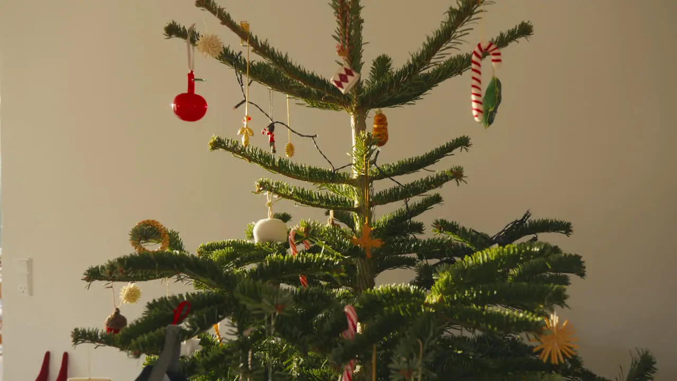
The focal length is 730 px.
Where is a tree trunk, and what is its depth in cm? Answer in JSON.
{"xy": [359, 219], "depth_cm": 125.5}
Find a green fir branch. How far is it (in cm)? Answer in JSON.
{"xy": [261, 72], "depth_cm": 121.1}
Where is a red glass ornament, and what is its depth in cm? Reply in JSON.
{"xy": [190, 103], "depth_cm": 136.1}
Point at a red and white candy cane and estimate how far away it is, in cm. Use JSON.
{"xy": [478, 74], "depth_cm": 120.8}
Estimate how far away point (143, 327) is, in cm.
91.6
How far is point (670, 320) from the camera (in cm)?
204.1
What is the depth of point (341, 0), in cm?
113.0
